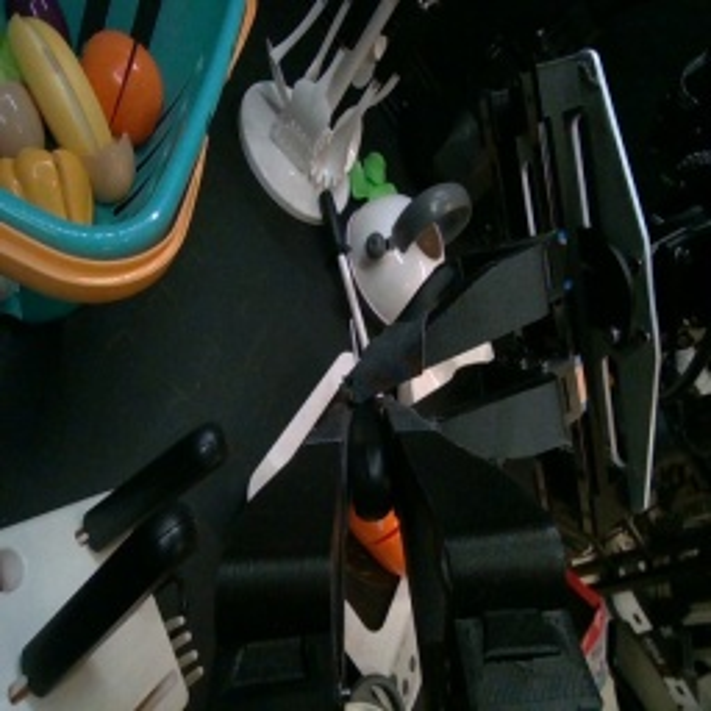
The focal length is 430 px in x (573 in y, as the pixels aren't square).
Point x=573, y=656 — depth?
68 mm

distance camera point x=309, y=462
106 mm

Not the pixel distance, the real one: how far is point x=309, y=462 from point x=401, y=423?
30 mm

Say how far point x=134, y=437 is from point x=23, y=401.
61 mm

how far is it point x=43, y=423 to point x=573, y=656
279 mm

